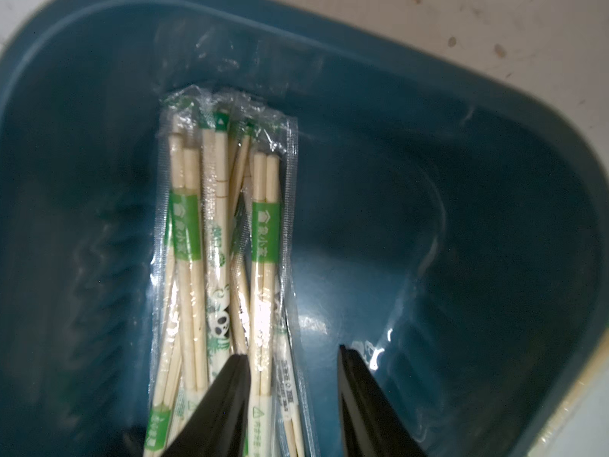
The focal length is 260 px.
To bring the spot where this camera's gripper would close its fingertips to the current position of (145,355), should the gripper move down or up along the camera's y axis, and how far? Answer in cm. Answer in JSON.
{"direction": "down", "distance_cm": 1.9}

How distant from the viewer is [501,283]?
95mm

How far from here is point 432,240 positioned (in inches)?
5.07

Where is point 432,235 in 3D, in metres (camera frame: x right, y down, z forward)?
(0.061, 0.003, 0.128)

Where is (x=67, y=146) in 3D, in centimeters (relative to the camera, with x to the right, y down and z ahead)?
(-7.6, -2.4, 7.6)

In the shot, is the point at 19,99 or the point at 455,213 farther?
the point at 455,213

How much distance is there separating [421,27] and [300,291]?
0.414 feet

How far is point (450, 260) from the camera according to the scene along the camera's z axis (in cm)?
11.8

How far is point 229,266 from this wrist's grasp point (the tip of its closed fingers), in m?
0.050

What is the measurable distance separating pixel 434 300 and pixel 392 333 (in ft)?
0.103

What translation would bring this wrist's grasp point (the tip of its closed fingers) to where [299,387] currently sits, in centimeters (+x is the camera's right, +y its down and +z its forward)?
(0.3, 3.8, 5.6)

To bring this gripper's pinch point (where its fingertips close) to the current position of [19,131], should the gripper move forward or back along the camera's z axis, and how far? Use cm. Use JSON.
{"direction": "back", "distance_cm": 3.2}

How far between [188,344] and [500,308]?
13.1 centimetres

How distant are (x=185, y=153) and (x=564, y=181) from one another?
4.66 inches

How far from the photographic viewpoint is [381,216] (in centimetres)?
13.0

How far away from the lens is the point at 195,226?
4.09 inches

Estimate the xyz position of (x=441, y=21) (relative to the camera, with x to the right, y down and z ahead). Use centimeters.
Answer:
(5.8, -8.2, 11.2)

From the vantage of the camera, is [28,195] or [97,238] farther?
[97,238]

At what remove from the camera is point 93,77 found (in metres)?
0.069

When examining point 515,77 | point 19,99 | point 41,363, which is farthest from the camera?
point 515,77

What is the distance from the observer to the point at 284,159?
116mm

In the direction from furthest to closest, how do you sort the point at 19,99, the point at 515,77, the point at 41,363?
the point at 515,77 > the point at 41,363 > the point at 19,99

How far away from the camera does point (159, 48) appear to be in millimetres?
71

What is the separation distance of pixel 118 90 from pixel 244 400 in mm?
107

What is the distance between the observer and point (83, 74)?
6.6 cm

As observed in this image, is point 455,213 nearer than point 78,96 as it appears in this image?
No

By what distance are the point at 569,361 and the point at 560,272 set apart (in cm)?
2.3
